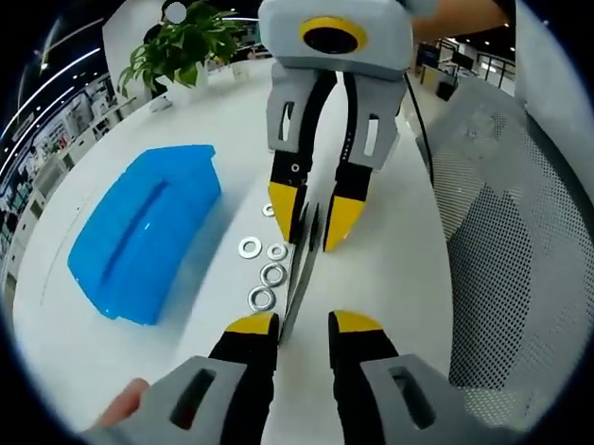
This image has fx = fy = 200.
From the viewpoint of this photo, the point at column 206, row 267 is 0.149 m away.
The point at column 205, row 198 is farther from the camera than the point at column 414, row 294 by 0.048 m.
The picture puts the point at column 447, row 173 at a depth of 0.224 m.
